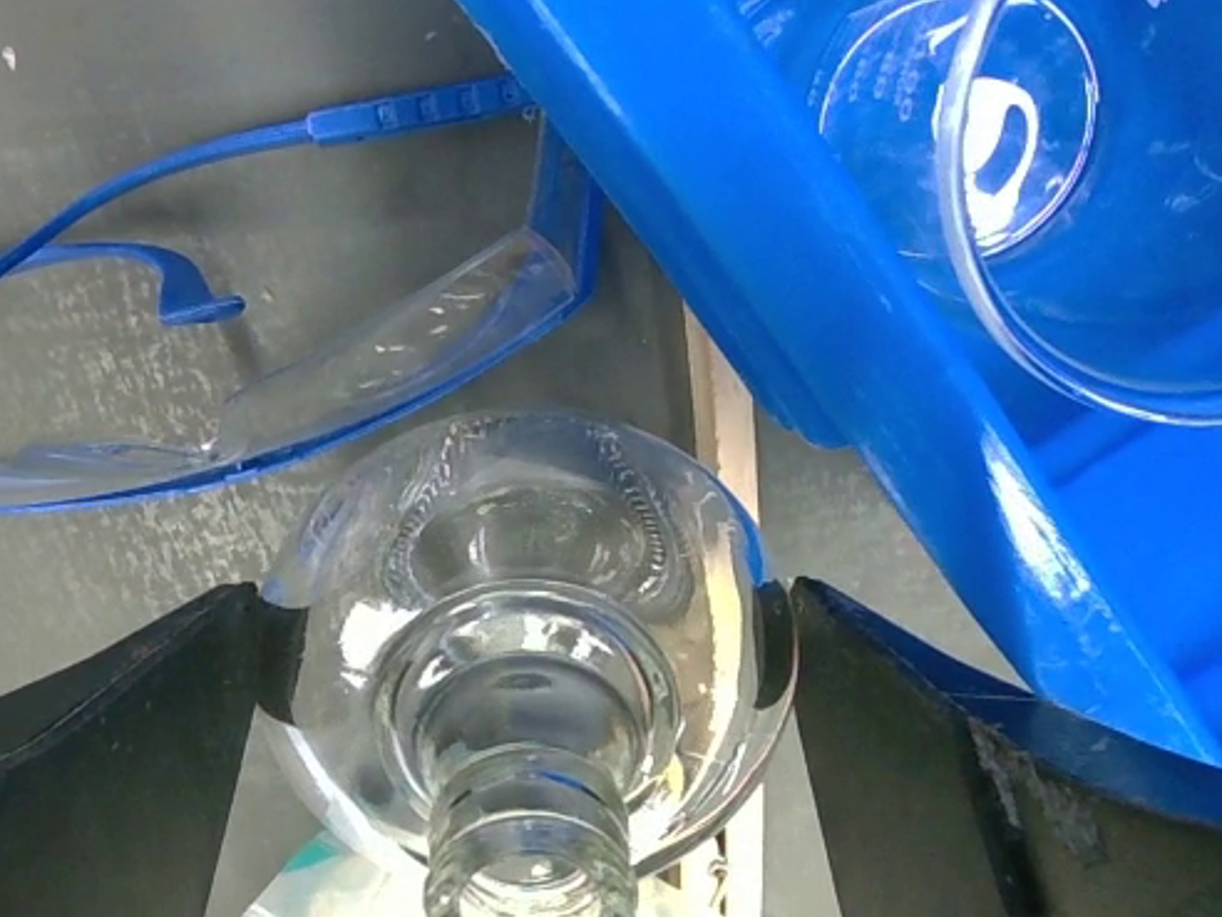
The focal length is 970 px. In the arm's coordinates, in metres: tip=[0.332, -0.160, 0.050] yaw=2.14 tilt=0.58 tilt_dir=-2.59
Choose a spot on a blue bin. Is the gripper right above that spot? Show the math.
Blue bin: at (1071, 525)
Spot straight below the gripper: (518, 608)
Error right in the picture ≈ 0.053 m
Error up in the picture ≈ 0.030 m
Picture right, in the arm's axes = (cos(yaw), sin(yaw)) = (cos(2.14), sin(2.14)) = (-0.539, 0.842)
Picture up, in the arm's axes = (-sin(yaw), cos(yaw)) = (-0.842, -0.539)
Move = error right × picture right + error up × picture up = 0.053 × (-0.539, 0.842) + 0.030 × (-0.842, -0.539) = (-0.054, 0.028) m
Target = tip + move = (0.332, -0.160) + (-0.054, 0.028) = (0.278, -0.132) m
Length of the move = √((-0.054)² + 0.028²) = 0.061 m
Lined up (within 0.02 m)? 0.061 ≥ 0.02, so no
